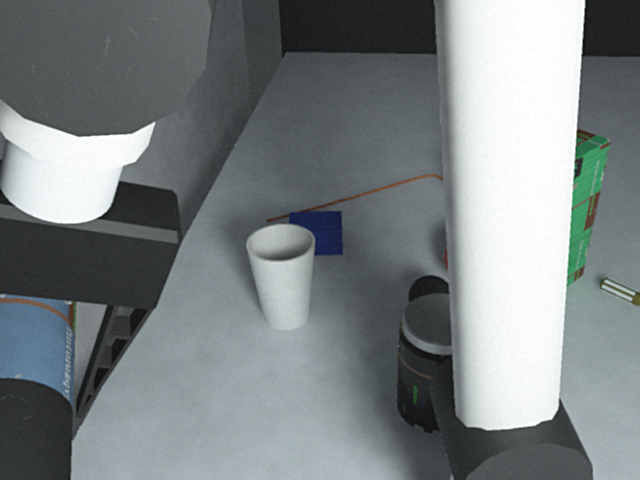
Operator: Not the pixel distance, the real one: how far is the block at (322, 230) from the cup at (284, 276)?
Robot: Approx. 18.6 cm.
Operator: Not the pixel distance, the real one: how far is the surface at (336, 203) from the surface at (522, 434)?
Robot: Approx. 72.6 cm.
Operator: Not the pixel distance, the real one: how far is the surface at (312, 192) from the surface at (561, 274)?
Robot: Approx. 80.0 cm.
